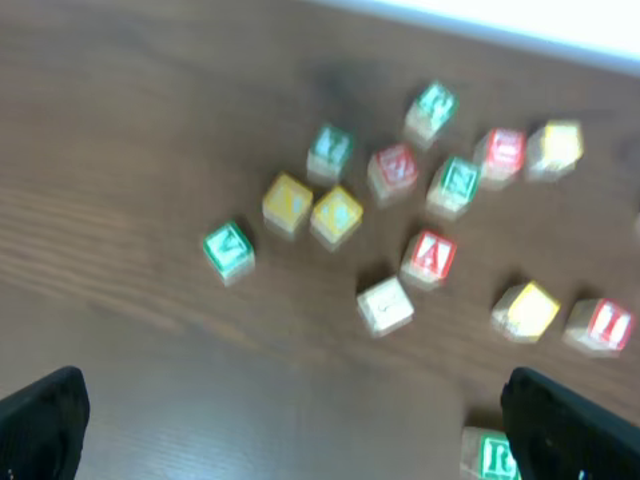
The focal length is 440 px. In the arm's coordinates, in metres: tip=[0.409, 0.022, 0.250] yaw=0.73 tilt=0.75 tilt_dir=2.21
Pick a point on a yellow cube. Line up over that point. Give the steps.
Yellow cube: pixel (286, 201)
Spot straight below the gripper: (263, 375)
Offset right in the picture ≈ 0.014 m
Offset up in the picture ≈ 0.131 m
Picture right, in the arm's axes = (cos(yaw), sin(yaw)) = (cos(0.73), sin(0.73)) = (0.745, 0.667)
Picture up, in the arm's axes = (-sin(yaw), cos(yaw)) = (-0.667, 0.745)
Move = offset right · picture right + offset up · picture up = 0.014 · (0.745, 0.667) + 0.131 · (-0.667, 0.745) = (-0.077, 0.107) m
Goal = tip + move = (0.409, 0.022) + (-0.077, 0.107) = (0.332, 0.129) m
Distance to move = √((-0.077)² + 0.107²) = 0.132 m
Already lined up (within 0.02 m)? 0.132 ≥ 0.02, so no
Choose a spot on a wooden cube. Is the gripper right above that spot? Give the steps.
Wooden cube: pixel (527, 306)
Spot straight below the gripper: (263, 375)
Offset right in the picture ≈ 0.200 m
Offset up in the picture ≈ 0.051 m
Picture right, in the arm's axes = (cos(yaw), sin(yaw)) = (cos(0.73), sin(0.73)) = (0.745, 0.667)
Picture up, in the arm's axes = (-sin(yaw), cos(yaw)) = (-0.667, 0.745)
Move = offset right · picture right + offset up · picture up = 0.200 · (0.745, 0.667) + 0.051 · (-0.667, 0.745) = (0.115, 0.171) m
Goal = tip + move = (0.409, 0.022) + (0.115, 0.171) = (0.524, 0.193) m
Distance to move = √(0.115² + 0.171²) = 0.206 m
Lined up (within 0.02 m)? 0.206 ≥ 0.02, so no
